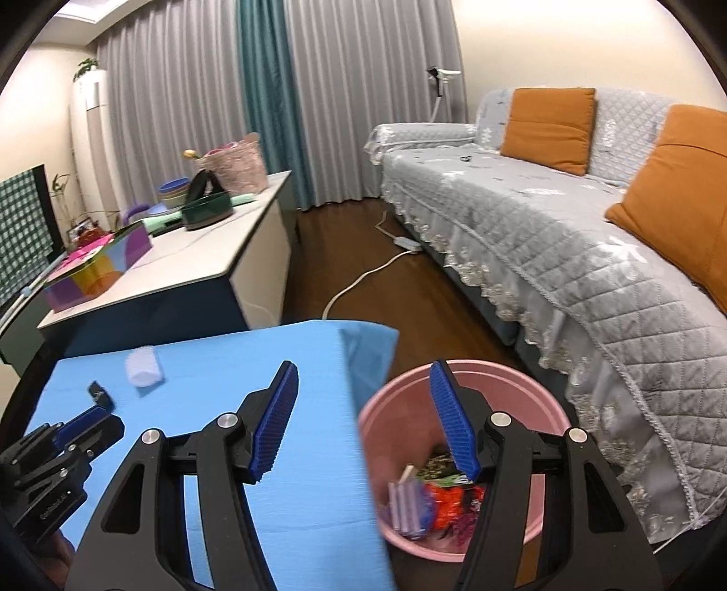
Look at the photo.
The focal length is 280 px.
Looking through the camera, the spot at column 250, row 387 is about 30.1 centimetres away.
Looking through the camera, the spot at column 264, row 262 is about 57.5 centimetres away.
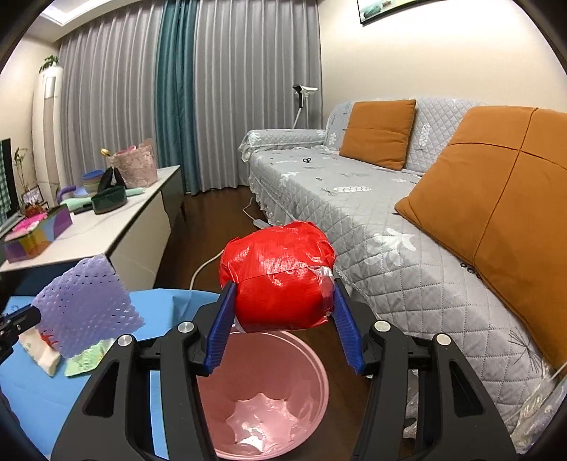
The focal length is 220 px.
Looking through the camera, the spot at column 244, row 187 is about 220.4 centimetres away.
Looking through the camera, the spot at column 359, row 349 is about 6.6 centimetres away.
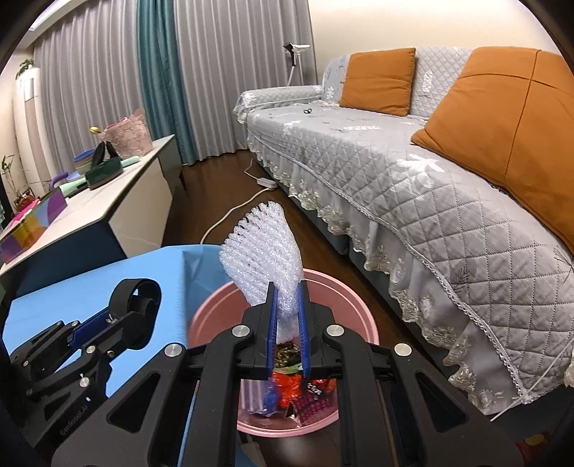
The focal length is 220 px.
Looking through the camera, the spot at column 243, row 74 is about 166.8 centimetres away.
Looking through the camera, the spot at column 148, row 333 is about 12.5 centimetres away.
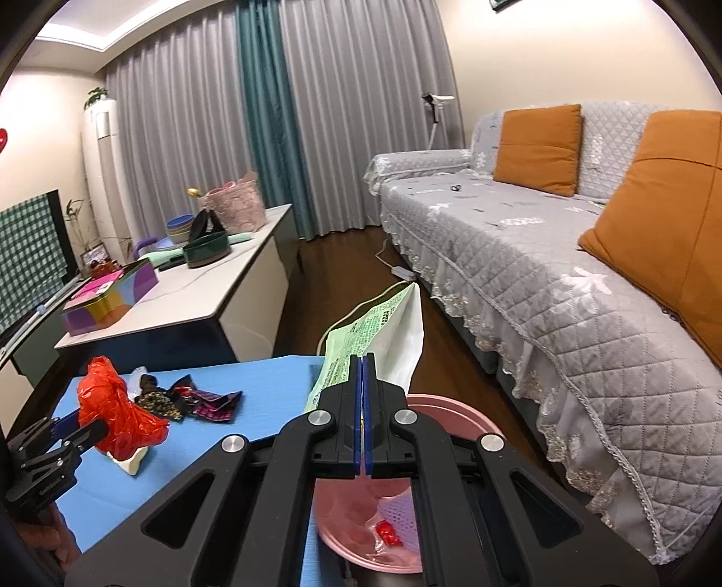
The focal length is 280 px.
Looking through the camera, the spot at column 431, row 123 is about 185.7 centimetres away.
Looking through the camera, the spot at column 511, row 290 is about 46.6 centimetres away.
